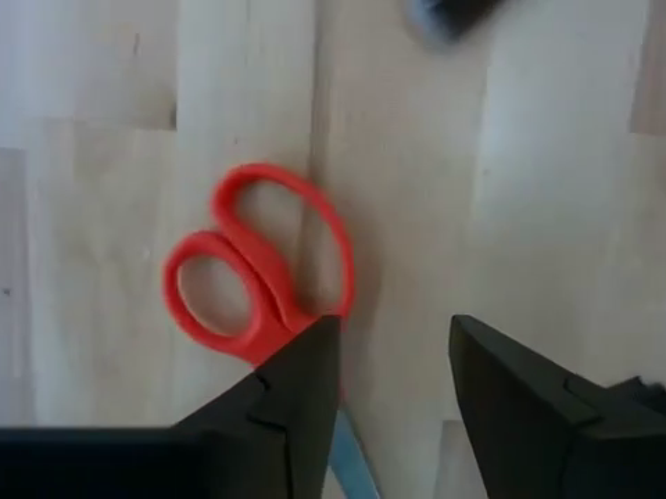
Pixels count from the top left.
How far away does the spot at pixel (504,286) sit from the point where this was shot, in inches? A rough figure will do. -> 5 inches
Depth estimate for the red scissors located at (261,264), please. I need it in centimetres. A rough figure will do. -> 13 centimetres
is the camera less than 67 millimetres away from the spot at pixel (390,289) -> no
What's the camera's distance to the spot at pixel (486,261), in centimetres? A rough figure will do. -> 13 centimetres
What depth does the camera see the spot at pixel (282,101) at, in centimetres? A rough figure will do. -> 13 centimetres
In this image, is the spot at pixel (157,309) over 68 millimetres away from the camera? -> yes
